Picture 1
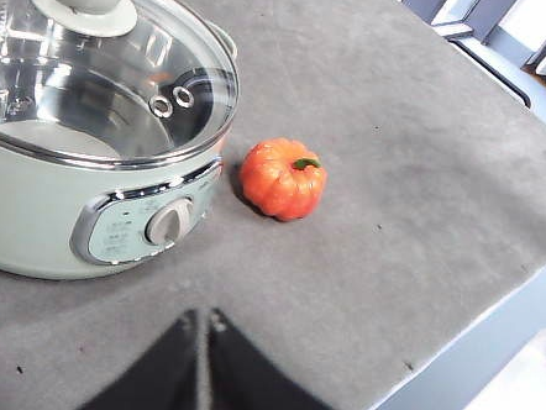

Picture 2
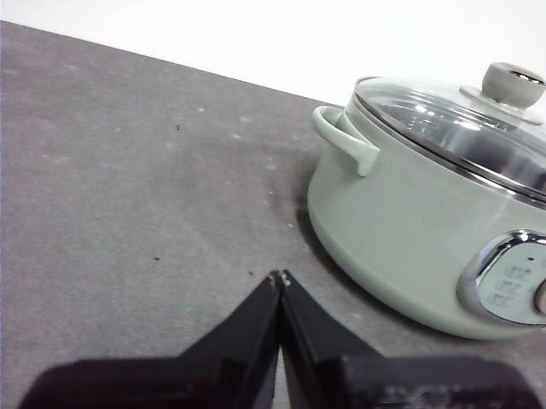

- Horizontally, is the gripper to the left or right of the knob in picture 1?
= right
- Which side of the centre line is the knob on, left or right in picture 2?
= right
